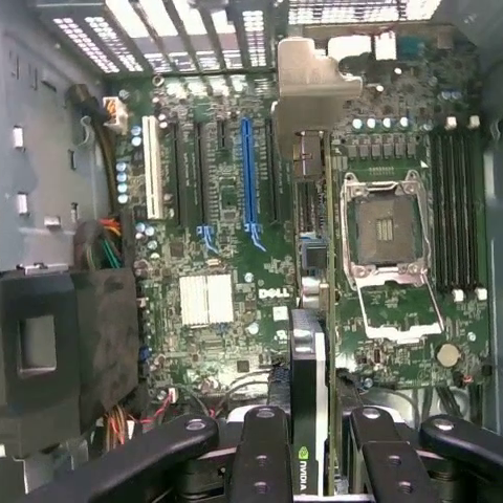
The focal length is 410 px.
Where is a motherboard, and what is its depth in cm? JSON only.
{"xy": [235, 235], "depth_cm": 36.0}
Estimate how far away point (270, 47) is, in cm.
31.7
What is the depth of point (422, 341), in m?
0.366
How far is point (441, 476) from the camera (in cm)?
9.4
